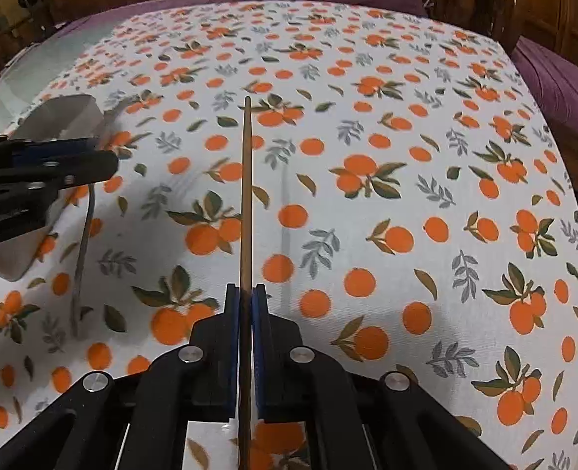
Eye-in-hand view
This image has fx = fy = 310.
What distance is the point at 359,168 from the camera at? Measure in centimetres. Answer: From the viewpoint of this photo, the point at 359,168 is 24.4 cm away.
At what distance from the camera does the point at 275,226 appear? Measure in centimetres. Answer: In this image, the depth of the point at 275,226 is roughly 21.9 cm.
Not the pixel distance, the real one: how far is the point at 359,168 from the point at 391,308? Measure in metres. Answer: Between the point at 359,168 and the point at 391,308, the distance is 0.116 m.
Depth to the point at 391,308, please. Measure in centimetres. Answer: The distance from the camera to the point at 391,308 is 18.5 cm.
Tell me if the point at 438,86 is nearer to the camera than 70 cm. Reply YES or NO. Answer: YES
